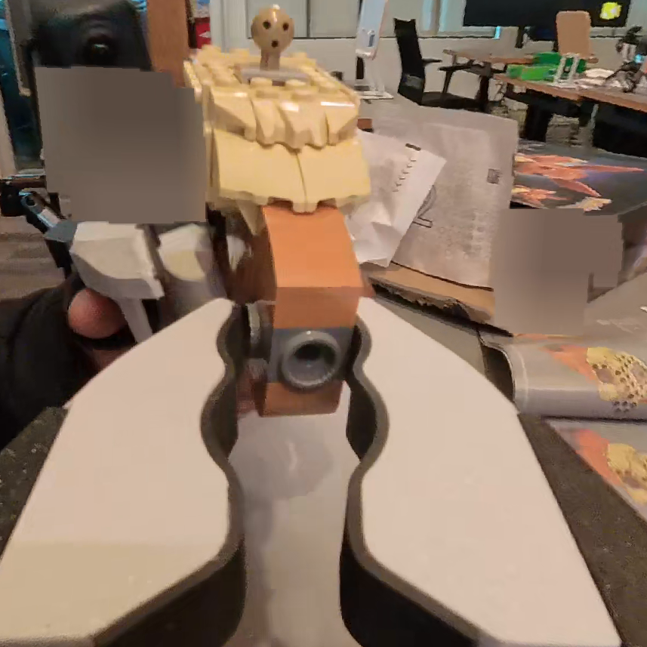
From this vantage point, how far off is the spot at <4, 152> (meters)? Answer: Approx. 4.07m.
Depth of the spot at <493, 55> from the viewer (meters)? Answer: Approx. 4.60m.
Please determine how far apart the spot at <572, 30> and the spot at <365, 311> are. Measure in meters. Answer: Approx. 3.96m.
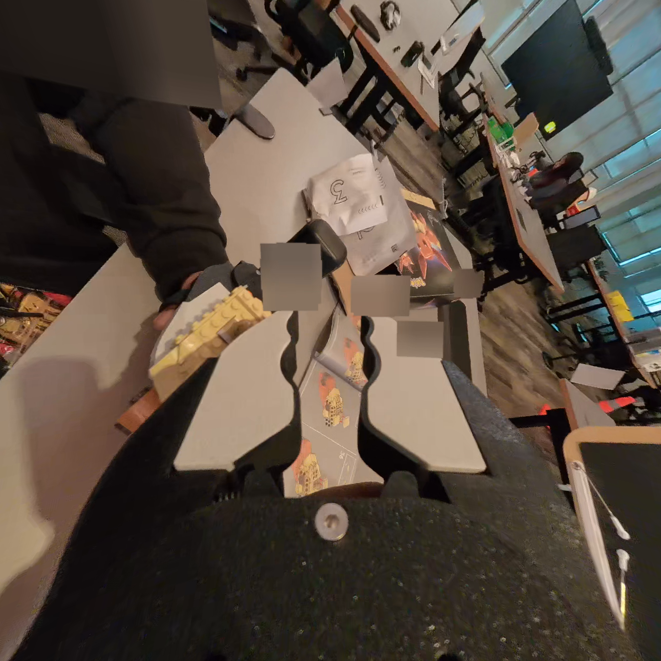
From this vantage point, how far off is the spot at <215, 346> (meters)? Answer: Approx. 0.15m.
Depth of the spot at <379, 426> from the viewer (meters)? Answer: Approx. 0.07m.
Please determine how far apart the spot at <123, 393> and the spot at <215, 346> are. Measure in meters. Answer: Approx. 0.18m.
